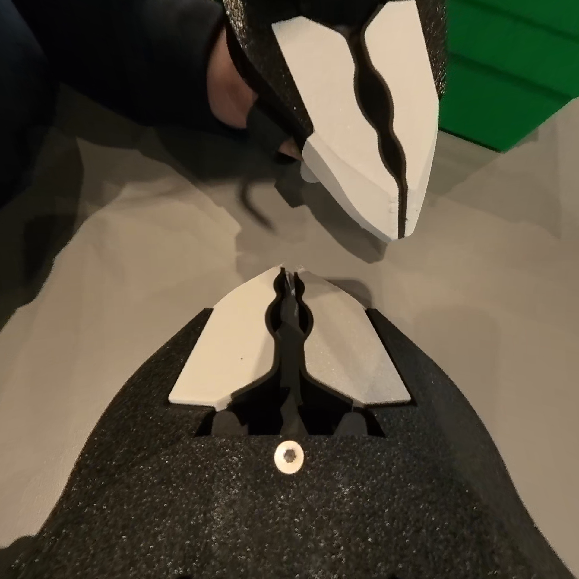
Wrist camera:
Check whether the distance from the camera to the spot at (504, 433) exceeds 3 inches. Yes
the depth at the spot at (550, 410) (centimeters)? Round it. 15 centimeters, roughly.
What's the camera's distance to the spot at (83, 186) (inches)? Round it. It's about 7 inches away.
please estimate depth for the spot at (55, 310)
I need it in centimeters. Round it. It's about 14 centimeters away.
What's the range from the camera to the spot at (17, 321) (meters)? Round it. Somewhere near 0.13 meters.
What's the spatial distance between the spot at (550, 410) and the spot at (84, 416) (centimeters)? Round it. About 27 centimeters.
